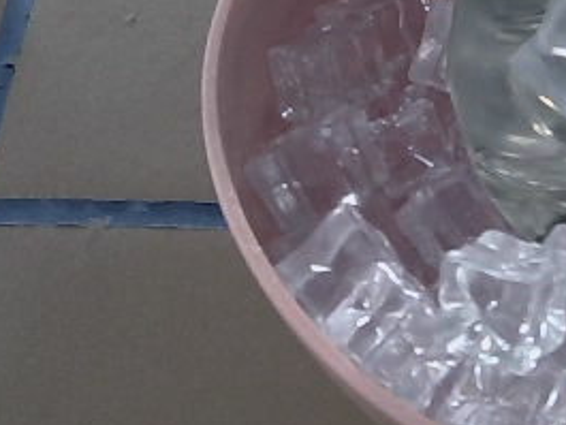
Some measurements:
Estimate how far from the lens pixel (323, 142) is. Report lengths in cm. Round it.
25
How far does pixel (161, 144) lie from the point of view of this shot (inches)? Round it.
13
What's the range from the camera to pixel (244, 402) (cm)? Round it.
28
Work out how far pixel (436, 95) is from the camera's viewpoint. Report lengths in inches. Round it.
10
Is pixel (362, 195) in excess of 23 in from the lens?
No.
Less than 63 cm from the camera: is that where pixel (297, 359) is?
Yes.
